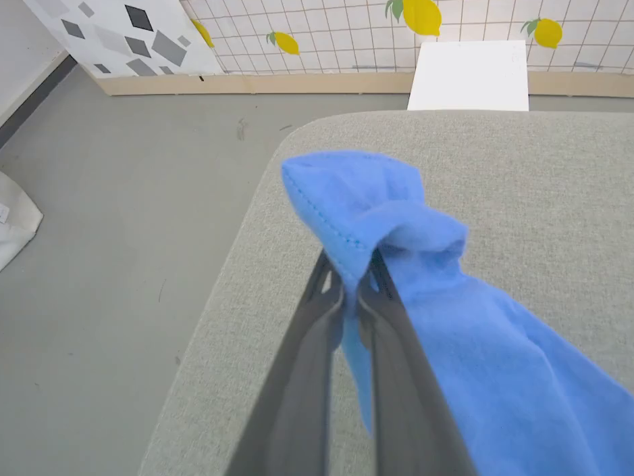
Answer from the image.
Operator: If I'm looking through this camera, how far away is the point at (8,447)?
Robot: Maybe 28.2 in.
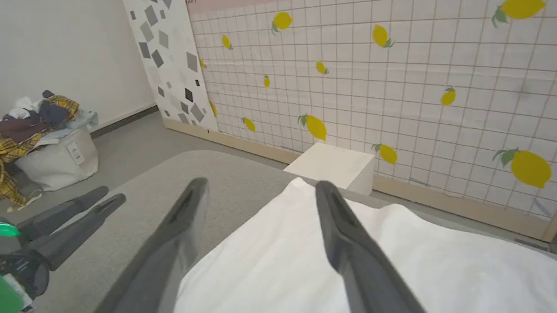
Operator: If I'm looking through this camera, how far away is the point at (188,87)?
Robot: Maybe 56.7 in.
